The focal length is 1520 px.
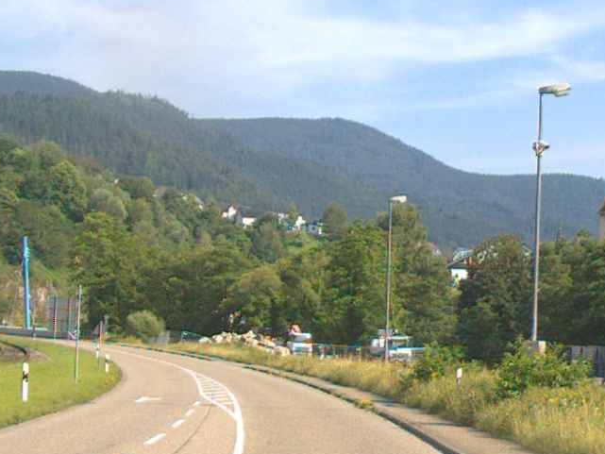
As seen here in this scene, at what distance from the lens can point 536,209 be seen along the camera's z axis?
3921 centimetres

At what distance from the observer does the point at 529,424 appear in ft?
86.8

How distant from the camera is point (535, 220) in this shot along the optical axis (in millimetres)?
39126

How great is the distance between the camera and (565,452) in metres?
21.8

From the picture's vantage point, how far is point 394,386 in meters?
49.6

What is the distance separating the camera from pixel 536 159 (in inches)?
1545

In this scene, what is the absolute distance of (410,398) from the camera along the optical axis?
45630 mm

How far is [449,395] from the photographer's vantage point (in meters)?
36.9
